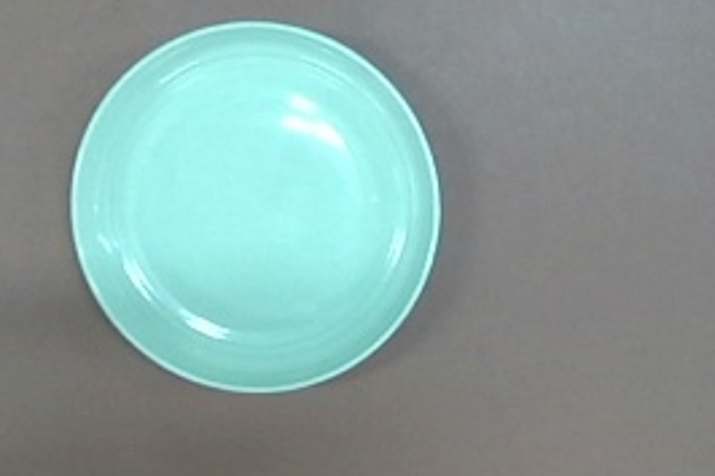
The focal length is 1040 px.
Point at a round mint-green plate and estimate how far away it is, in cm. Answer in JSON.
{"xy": [256, 178], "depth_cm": 57.6}
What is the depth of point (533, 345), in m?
0.591
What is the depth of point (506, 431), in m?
0.601
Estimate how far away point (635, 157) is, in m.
0.568
